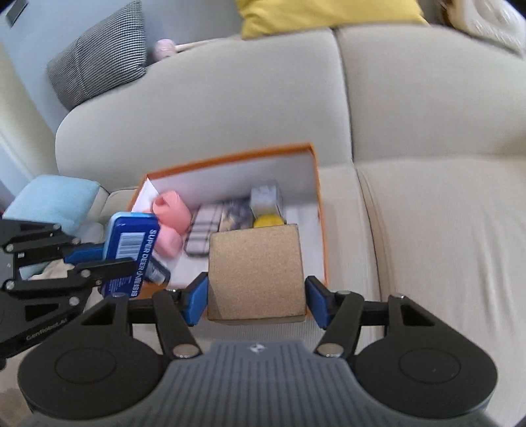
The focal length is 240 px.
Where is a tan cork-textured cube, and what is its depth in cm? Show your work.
Location: (254, 266)
Edges: (209, 279), (302, 272)
Size in pixels = sqrt((302 - 209)^2 + (279 - 272)^2) = 93 px
True size ≈ 5.0 cm
Depth = focal length * true size / size in pixels = 240 * 5.0 / 93 = 12.9 cm
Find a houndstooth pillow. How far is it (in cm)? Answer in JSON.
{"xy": [107, 56], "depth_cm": 41.2}
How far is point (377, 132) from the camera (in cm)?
38.8
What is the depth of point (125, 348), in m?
0.053
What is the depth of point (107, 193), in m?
0.677
